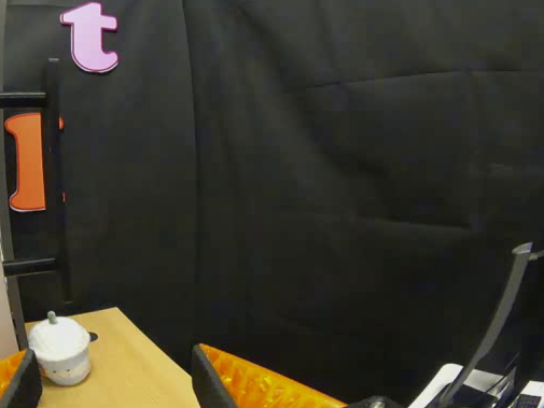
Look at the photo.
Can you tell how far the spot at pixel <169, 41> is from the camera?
The camera is 94.8 centimetres from the spot at pixel <169, 41>.
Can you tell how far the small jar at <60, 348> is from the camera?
The camera is 46.8 centimetres from the small jar at <60, 348>.
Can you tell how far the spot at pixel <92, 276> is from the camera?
The camera is 83.2 centimetres from the spot at pixel <92, 276>.
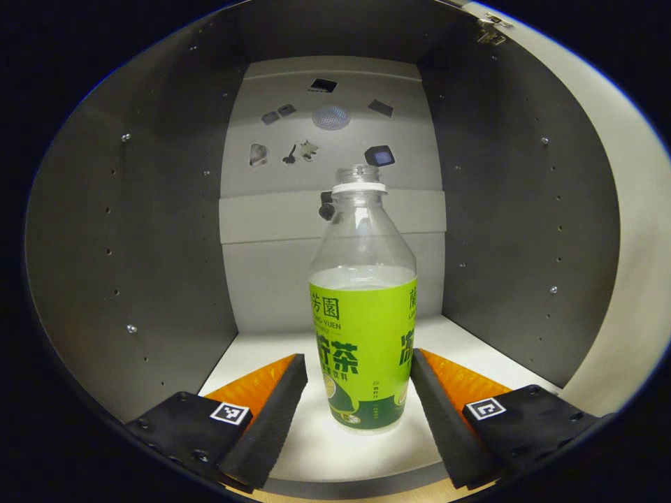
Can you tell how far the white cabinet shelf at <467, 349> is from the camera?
The camera is 21.4 centimetres from the white cabinet shelf at <467, 349>.
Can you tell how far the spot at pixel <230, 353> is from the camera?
The camera is 25.8 centimetres from the spot at pixel <230, 353>.
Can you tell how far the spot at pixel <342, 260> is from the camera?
The camera is 11.0 centimetres from the spot at pixel <342, 260>.
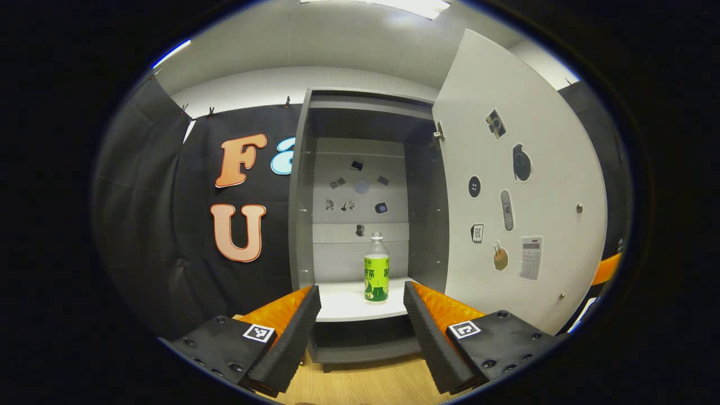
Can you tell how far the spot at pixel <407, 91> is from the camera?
The camera is 149.2 centimetres from the spot at pixel <407, 91>.
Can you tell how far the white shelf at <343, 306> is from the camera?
The camera is 37.0 centimetres from the white shelf at <343, 306>.
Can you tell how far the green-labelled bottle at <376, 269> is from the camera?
The camera is 40.6 centimetres from the green-labelled bottle at <376, 269>.
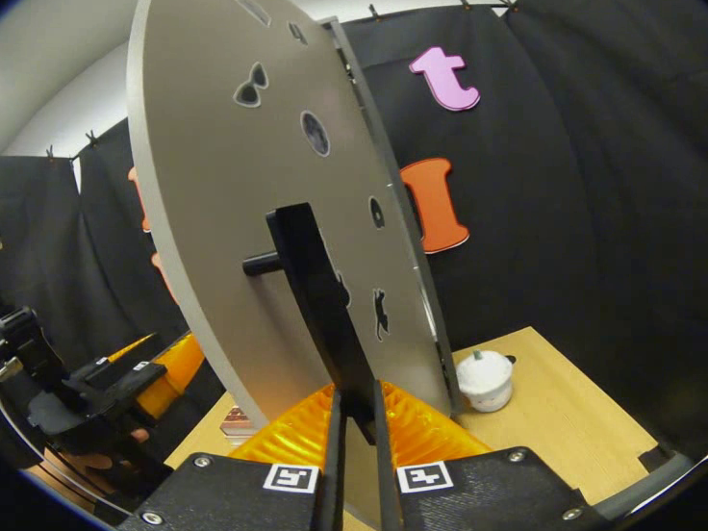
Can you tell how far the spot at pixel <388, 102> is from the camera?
The camera is 68.5 centimetres from the spot at pixel <388, 102>.
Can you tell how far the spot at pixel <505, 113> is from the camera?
The camera is 66.4 centimetres from the spot at pixel <505, 113>.
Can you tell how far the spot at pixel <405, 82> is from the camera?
The camera is 66.0 centimetres from the spot at pixel <405, 82>.
